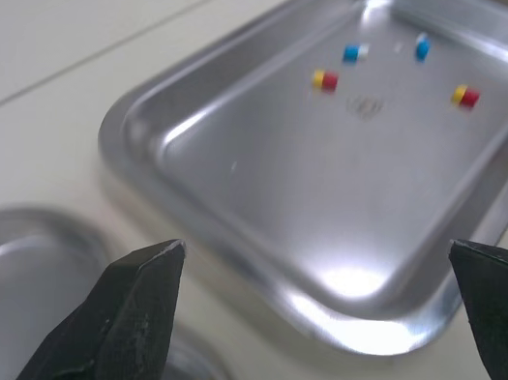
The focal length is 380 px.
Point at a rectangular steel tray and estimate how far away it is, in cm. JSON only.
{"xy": [334, 198], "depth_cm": 21.0}
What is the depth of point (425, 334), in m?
0.143
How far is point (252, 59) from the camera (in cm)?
26.0
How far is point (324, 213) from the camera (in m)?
0.204
